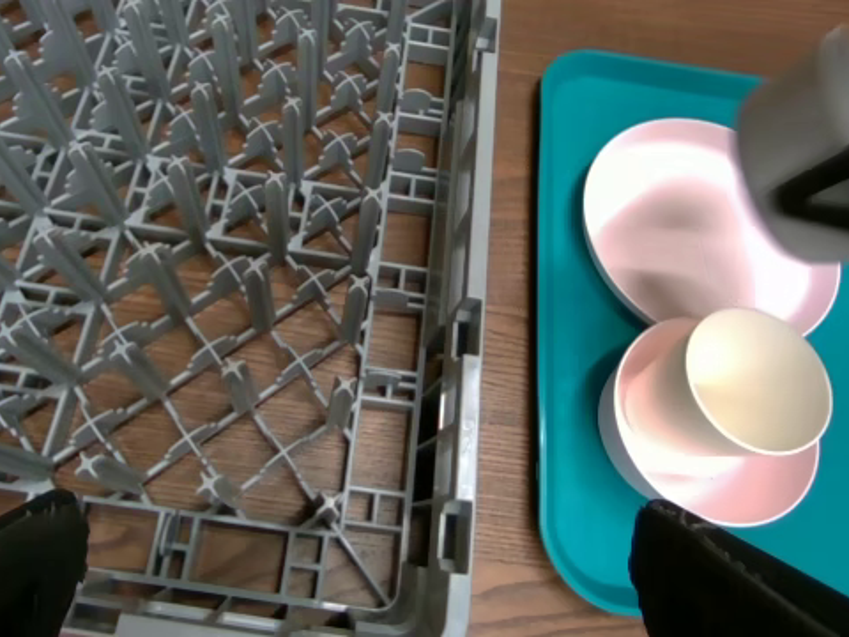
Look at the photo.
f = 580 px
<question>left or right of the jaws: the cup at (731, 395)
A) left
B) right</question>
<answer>B</answer>
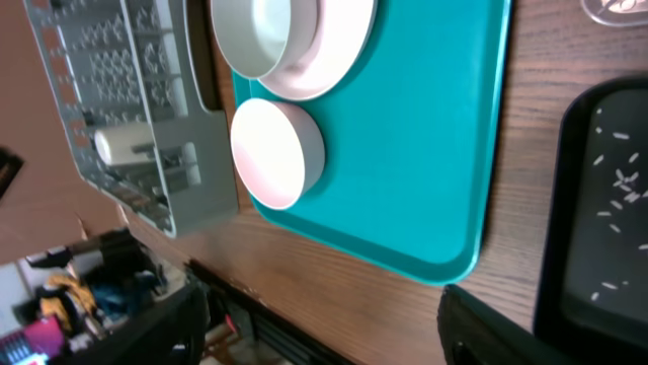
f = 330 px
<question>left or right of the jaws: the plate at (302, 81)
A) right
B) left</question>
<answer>B</answer>
